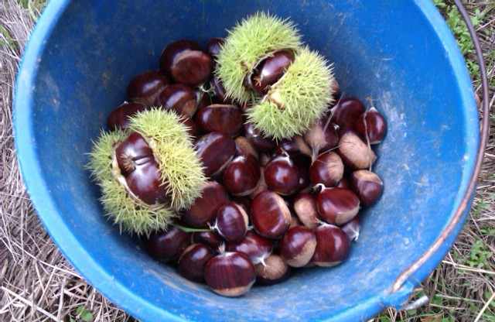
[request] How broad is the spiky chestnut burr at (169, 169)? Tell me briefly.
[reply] About 0.07 m, judging by the image.
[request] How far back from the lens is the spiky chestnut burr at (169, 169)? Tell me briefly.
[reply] 0.42 m from the camera.
